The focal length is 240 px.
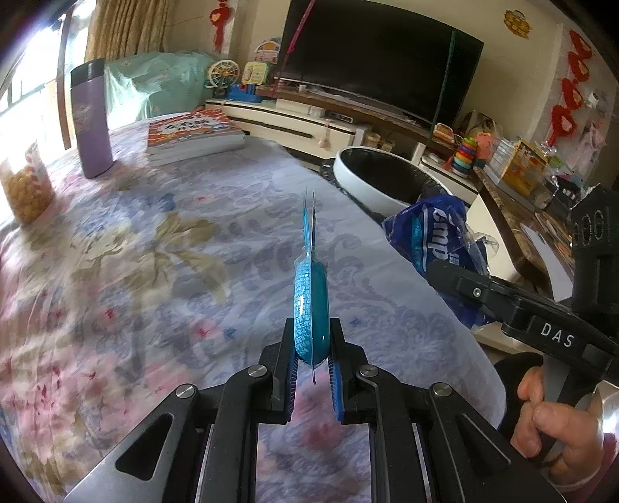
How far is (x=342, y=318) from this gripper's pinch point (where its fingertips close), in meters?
0.061

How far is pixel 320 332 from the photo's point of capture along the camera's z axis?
97mm

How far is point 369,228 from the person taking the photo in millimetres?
259

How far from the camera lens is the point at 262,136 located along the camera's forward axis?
1.308 metres

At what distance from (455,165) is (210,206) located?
4.354ft

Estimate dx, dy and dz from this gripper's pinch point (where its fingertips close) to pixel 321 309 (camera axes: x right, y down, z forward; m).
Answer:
(0.004, -0.016, -0.029)

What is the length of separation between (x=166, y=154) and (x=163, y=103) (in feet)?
4.303

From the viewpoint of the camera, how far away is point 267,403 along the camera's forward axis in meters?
0.066

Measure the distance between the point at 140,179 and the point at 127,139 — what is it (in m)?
0.235

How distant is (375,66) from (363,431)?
1569mm

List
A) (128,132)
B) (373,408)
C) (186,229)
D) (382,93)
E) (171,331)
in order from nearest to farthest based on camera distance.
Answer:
(373,408) < (171,331) < (186,229) < (128,132) < (382,93)

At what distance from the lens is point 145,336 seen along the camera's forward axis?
0.438 ft

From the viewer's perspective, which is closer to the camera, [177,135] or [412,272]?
[412,272]

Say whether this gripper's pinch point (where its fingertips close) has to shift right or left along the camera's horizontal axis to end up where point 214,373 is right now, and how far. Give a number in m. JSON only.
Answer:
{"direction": "left", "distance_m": 0.064}

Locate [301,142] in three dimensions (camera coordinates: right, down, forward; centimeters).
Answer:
(-6.7, -70.1, 125.5)

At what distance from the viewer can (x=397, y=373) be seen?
16.1cm

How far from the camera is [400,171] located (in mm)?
386

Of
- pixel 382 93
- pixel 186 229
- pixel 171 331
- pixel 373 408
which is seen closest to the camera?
pixel 373 408

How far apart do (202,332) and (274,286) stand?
69 millimetres

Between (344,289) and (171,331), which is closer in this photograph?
(171,331)

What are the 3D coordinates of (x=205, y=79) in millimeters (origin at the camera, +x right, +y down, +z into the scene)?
(-741, -1278, 1171)

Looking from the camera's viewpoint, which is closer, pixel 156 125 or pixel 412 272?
pixel 412 272

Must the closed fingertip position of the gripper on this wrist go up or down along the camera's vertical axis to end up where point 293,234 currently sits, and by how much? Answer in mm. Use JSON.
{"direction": "up", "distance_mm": 65}

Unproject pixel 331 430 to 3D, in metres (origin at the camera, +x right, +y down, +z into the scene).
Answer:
(0.012, 0.107, 0.130)

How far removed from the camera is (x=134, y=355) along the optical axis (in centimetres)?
12.2

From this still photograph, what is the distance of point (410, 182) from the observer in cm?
35.7
